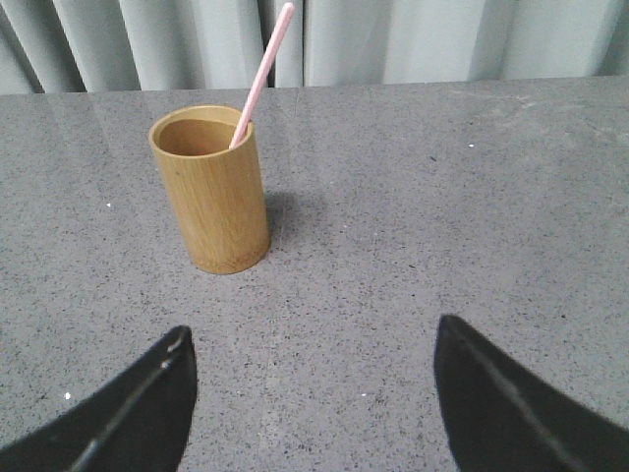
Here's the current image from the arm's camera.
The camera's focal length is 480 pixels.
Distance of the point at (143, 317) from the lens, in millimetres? 410 mm
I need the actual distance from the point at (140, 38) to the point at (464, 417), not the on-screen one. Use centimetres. 69.4 cm
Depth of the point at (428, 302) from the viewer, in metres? 0.409 m
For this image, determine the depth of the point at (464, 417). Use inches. 3.8 in
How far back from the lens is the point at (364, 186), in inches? 20.9 in
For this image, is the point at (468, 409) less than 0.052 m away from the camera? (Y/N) N
